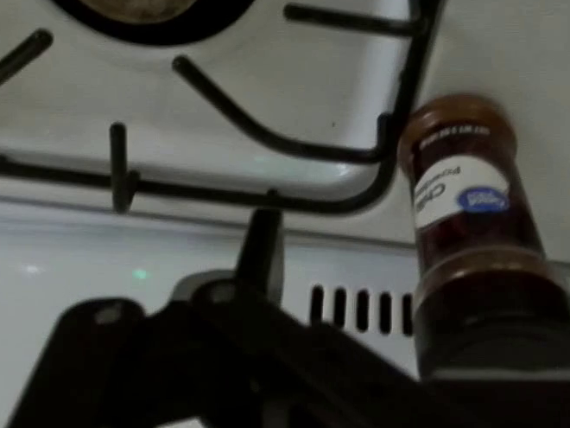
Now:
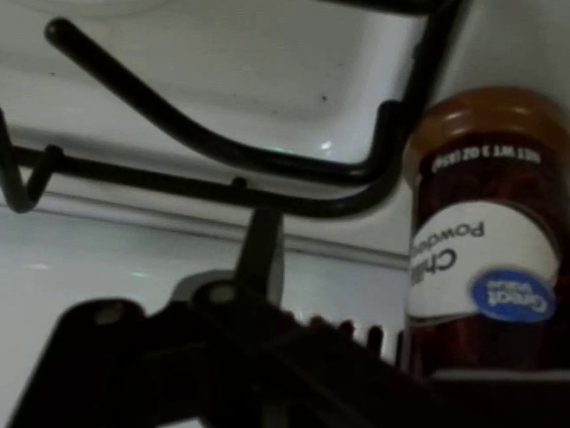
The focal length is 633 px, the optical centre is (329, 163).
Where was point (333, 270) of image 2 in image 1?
[347, 257]
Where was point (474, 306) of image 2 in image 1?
[459, 209]
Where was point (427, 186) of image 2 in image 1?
[418, 159]
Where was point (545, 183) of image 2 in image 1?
[494, 146]
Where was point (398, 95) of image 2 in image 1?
[390, 109]
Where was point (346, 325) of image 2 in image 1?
[362, 294]
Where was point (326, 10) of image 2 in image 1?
[337, 56]
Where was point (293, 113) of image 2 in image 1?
[312, 136]
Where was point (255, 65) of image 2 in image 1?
[285, 99]
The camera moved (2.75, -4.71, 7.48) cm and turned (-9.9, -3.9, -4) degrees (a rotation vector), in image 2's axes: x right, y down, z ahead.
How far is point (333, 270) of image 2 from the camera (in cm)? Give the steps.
Same point in image 1: (347, 257)
Lens distortion: small
With the camera's turn undone = (347, 257) rotated by (9.9, 3.9, 4) degrees = (387, 150)
Shift in y = 150 - 270 = -120 px
Pixels from centre = 150 - 163 = -13 px
Depth = (focal length * move down - pixels from centre * move ahead) / shift = (633 * (-4.71) - (-13) * 7.48) / (-120) = (-2981.43 - (-97.24)) / (-120) = -2884.19 / (-120) = 24.0 cm
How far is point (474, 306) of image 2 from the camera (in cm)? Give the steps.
Same point in image 1: (459, 209)
Lens distortion: small
With the camera's turn undone = (459, 209) rotated by (9.9, 3.9, 4) degrees = (505, 110)
Shift in y = 110 - 306 = -196 px
Pixels from centre = 110 - 163 = -53 px
Depth = (focal length * move down - pixels from centre * move ahead) / shift = (633 * (-4.71) - (-53) * 7.48) / (-196) = (-2981.43 - (-396.44)) / (-196) = -2584.99 / (-196) = 13.2 cm
